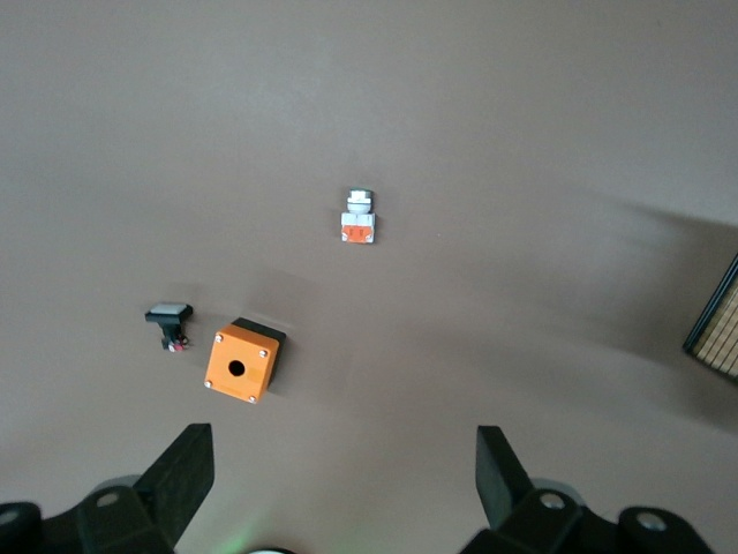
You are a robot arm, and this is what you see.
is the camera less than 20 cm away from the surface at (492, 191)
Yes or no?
No.
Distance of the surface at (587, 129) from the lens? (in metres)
0.503 m.
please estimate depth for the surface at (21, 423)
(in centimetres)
68.1 cm.
